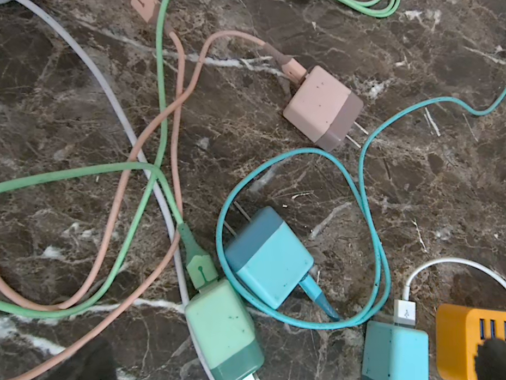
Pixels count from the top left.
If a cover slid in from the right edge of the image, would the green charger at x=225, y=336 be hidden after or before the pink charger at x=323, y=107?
after
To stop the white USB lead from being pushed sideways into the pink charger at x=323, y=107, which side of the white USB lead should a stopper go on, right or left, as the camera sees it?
left
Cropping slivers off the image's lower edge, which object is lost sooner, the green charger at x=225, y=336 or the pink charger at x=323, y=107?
the green charger
